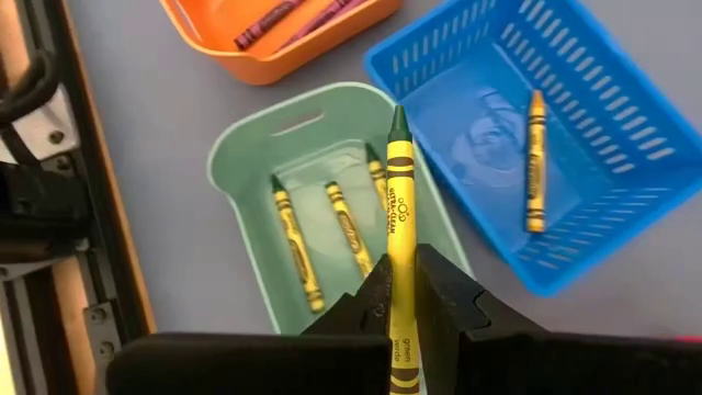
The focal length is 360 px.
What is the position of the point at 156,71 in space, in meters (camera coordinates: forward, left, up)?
(0.258, 0.145, 0.095)

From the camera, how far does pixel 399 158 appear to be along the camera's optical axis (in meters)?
0.104

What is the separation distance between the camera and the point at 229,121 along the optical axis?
0.816 feet

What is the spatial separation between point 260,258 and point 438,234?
100 mm

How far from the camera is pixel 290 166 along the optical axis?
236mm

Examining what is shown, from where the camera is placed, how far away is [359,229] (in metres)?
0.231

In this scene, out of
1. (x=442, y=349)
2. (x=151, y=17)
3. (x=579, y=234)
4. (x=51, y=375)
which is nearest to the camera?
(x=442, y=349)

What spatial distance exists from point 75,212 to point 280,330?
0.147 metres

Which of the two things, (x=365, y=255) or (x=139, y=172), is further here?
(x=139, y=172)

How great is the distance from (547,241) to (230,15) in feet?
0.857

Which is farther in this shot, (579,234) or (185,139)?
(185,139)

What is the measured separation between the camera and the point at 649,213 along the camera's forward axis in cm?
16.9

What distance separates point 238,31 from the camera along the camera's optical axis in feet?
0.829

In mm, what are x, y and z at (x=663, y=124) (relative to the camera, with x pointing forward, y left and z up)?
(179, -157, 39)

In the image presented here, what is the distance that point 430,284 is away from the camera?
7.7 cm

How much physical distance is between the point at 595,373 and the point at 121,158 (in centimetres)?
29.0

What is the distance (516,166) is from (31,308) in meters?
0.320

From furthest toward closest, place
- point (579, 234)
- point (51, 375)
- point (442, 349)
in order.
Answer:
point (51, 375)
point (579, 234)
point (442, 349)

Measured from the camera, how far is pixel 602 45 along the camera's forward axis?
0.182m

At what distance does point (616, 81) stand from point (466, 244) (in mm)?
120

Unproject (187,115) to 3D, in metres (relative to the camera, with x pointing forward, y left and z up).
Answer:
(0.252, 0.119, 0.061)

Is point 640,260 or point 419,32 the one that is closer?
point 419,32

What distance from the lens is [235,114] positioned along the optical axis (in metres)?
0.249
